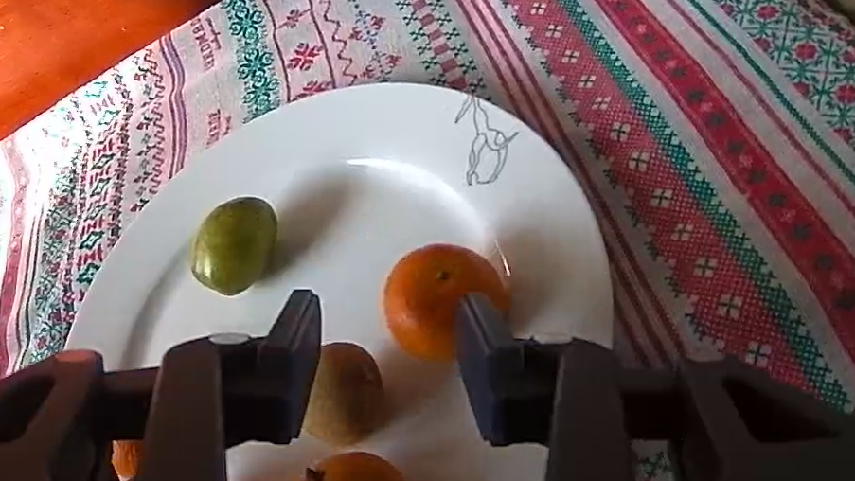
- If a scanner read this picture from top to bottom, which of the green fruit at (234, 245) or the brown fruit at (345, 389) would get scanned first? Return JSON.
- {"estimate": "the green fruit"}
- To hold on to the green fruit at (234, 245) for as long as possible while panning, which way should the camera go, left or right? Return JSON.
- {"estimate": "left"}
